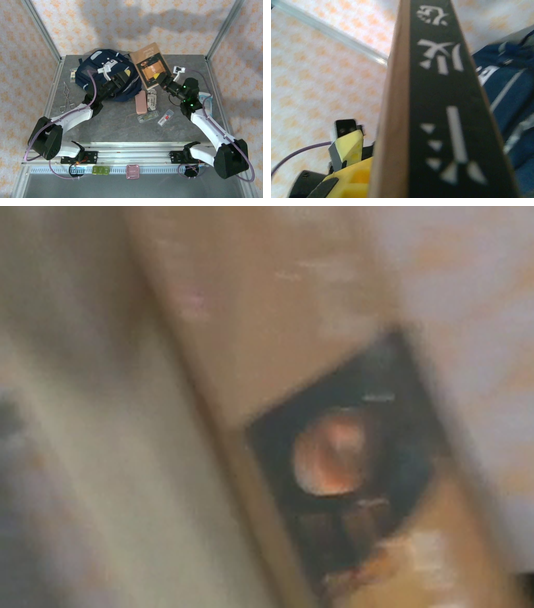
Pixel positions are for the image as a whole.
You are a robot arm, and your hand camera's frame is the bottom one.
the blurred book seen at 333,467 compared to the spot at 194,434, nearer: spot at 194,434
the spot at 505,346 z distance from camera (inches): 29.1
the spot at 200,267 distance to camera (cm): 16.7
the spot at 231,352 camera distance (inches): 6.5
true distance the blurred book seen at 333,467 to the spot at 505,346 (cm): 59.2
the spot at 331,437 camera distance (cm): 18.7
